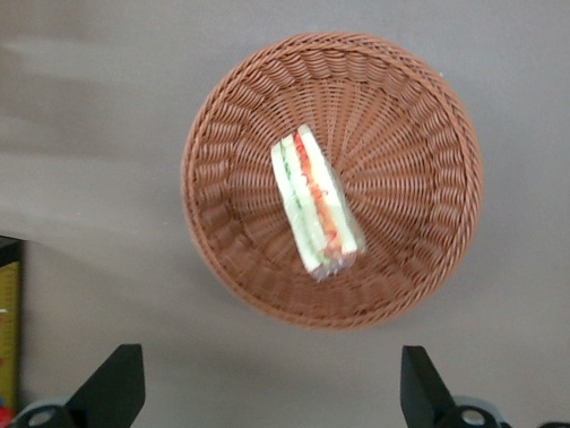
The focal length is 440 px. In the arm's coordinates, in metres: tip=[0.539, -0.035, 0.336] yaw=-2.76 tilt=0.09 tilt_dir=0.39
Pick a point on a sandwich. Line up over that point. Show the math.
Sandwich: pixel (314, 205)
Where the gripper would land: (315, 229)
Gap right in the image ≈ -0.001 m
Gap up in the image ≈ 0.019 m
Image right, in the arm's axes = (cos(yaw), sin(yaw)) = (cos(-2.76), sin(-2.76)) = (-0.928, -0.372)
Image up, in the arm's axes = (-sin(yaw), cos(yaw)) = (0.372, -0.928)
Move = gap right · image right + gap up · image up = -0.001 · (-0.928, -0.372) + 0.019 · (0.372, -0.928) = (0.008, -0.017) m
Goal = tip + move = (0.539, -0.035) + (0.008, -0.017) = (0.547, -0.052) m
Length of the move = √(0.008² + (-0.017)²) = 0.019 m
Lined up already (within 0.02 m)? 0.019 < 0.02, so yes
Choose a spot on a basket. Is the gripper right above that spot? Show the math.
Basket: pixel (419, 126)
Where the gripper would land: (315, 229)
Gap right in the image ≈ 0.102 m
Gap up in the image ≈ 0.087 m
Image right, in the arm's axes = (cos(yaw), sin(yaw)) = (cos(-2.76), sin(-2.76)) = (-0.928, -0.372)
Image up, in the arm's axes = (-sin(yaw), cos(yaw)) = (0.372, -0.928)
Move = gap right · image right + gap up · image up = 0.102 · (-0.928, -0.372) + 0.087 · (0.372, -0.928) = (-0.062, -0.119) m
Goal = tip + move = (0.539, -0.035) + (-0.062, -0.119) = (0.477, -0.154) m
Length of the move = √((-0.062)² + (-0.119)²) = 0.134 m
Lined up (within 0.02 m)? 0.134 ≥ 0.02, so no
